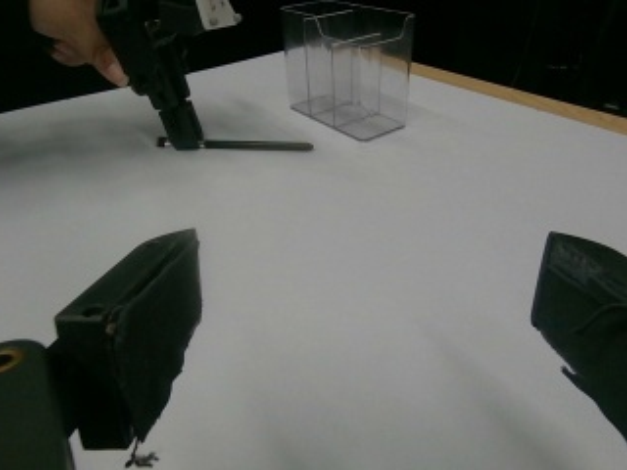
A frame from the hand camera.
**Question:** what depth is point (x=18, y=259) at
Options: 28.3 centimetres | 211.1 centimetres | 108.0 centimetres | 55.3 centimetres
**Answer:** 28.3 centimetres

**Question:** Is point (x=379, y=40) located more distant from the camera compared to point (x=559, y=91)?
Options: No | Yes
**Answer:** No

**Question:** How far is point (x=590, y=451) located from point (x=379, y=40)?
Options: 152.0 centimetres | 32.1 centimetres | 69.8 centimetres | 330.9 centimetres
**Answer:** 32.1 centimetres

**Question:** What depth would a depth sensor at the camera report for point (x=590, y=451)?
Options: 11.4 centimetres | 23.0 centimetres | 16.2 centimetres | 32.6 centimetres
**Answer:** 16.2 centimetres

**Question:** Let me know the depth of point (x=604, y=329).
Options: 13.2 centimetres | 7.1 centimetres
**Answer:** 7.1 centimetres

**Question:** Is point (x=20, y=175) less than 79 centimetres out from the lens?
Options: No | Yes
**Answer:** Yes

